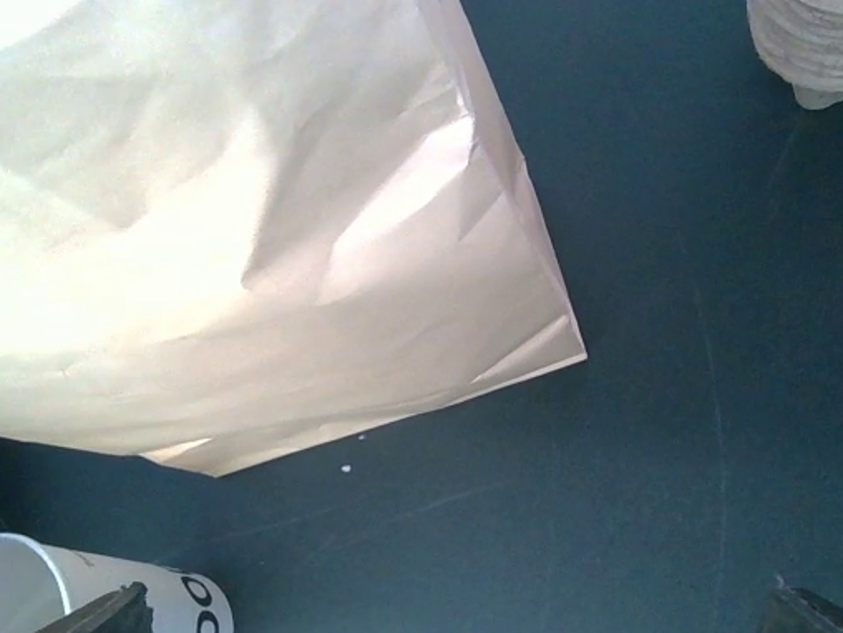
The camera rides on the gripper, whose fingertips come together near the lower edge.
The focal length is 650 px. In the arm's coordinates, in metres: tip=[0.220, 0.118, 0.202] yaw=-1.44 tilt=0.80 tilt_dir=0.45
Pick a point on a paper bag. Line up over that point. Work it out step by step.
Paper bag: at (229, 233)
Going straight down, the gripper lands at: (598, 603)
Offset right in the image: about -0.043 m
Offset up in the image: about 0.071 m
Image right, in the arm's axes = (cos(yaw), sin(yaw)) = (cos(-1.44), sin(-1.44)) = (0.130, -0.991)
Image up, in the arm's axes = (-sin(yaw), cos(yaw)) = (0.991, 0.130)
Move = offset right * image right + offset up * image up = -0.043 * (0.130, -0.991) + 0.071 * (0.991, 0.130) = (0.065, 0.052) m
Target = tip + move = (0.220, 0.118) + (0.065, 0.052) = (0.285, 0.170) m
Distance to move = sqrt(0.065^2 + 0.052^2) = 0.083 m
Lined up to begin with (within 0.02 m)? 0.083 >= 0.02, so no
